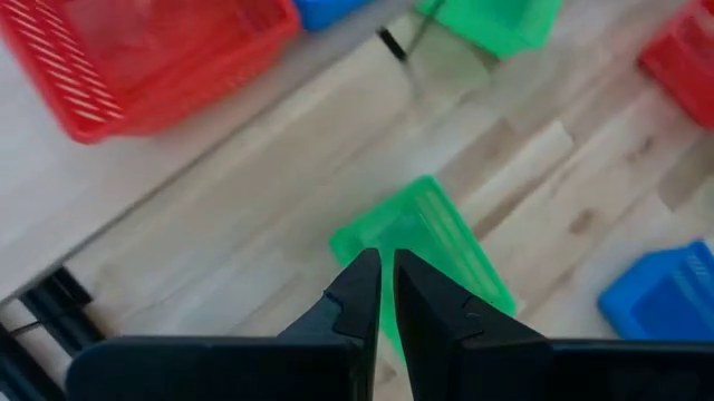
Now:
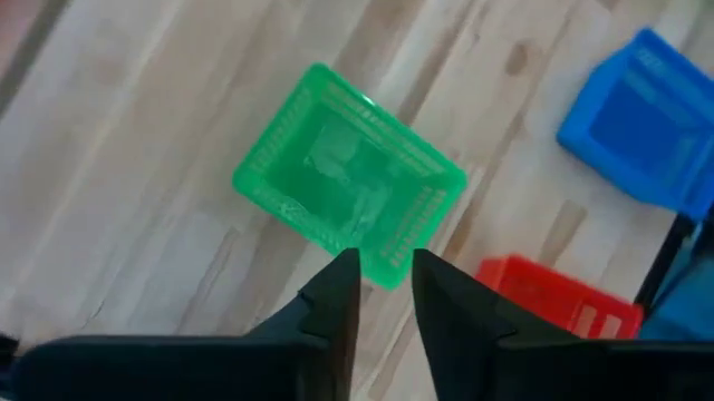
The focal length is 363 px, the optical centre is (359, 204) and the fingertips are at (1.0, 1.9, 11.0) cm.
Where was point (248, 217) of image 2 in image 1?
[316, 269]
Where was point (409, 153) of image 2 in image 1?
[468, 262]
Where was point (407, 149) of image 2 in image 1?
[468, 259]
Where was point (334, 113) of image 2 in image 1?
[420, 212]
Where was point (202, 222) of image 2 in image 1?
[276, 260]
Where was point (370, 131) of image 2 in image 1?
[443, 234]
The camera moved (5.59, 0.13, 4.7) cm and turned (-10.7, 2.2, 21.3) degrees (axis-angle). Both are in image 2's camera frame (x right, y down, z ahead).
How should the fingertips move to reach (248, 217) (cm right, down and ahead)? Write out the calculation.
Match in image 1: (316, 269)
Lens distortion: small
Corrected for the turn = (316, 269) rotated by (10.7, -2.2, -21.3) degrees = (317, 216)
Shift in x = 317 - 248 = 69 px
Pixels from centre = 317 - 359 = -42 px
Depth = (focal length * move right - pixels from centre * move ahead) / shift = (363 * 5.59 - (-42) * 4.7) / 69 = (2029.17 - (-197.4)) / 69 = 2226.57 / 69 = 32.3 cm
Right of the camera = (x - centre x) * depth / focal length = (248 - 359) * 32.3 / 363 = -9.9 cm
Down from the camera = (y - centre y) * depth / focal length = (217 - 204) * 32.3 / 363 = 1.2 cm
From the fingertips = (right, down, depth) - fingertips = (-9.9, 1.2, 32.3) - (1.0, 1.9, 11.0) = (-10.9, -0.7, 21.3) cm
If I closed now, would that point be between the fingertips? no
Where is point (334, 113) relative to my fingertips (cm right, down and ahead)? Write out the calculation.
Match in image 1: (420, 212)
Lens distortion: small
Corrected for the turn = (420, 212) rotated by (10.7, -2.2, -21.3) degrees = (393, 125)
Shift in x = 393 - 334 = 59 px
Pixels from centre = 393 - 359 = 34 px
Depth = (focal length * move right - pixels from centre * move ahead) / shift = (363 * 5.59 - 34 * 4.7) / 59 = (2029.17 - 159.8) / 59 = 1869.37 / 59 = 31.7 cm
Right of the camera = (x - centre x) * depth / focal length = (334 - 359) * 31.7 / 363 = -2.2 cm
Down from the camera = (y - centre y) * depth / focal length = (113 - 204) * 31.7 / 363 = -7.9 cm
From the fingertips = (right, down, depth) - fingertips = (-2.2, -7.9, 31.7) - (1.0, 1.9, 11.0) = (-3.2, -9.8, 20.7) cm
If I closed now, would that point be between the fingertips? no
